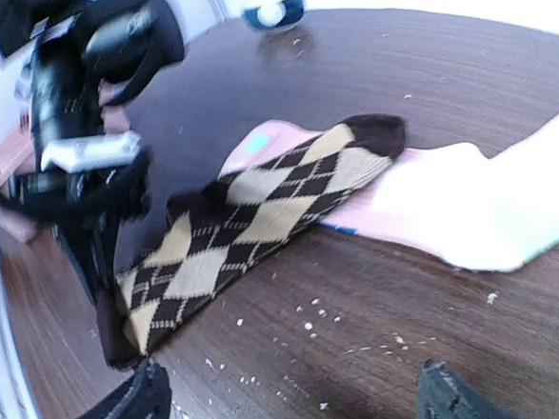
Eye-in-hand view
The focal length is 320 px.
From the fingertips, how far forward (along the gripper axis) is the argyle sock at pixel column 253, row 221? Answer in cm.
13.2
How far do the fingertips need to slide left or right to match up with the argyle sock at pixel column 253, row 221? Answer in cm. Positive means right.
-2.4
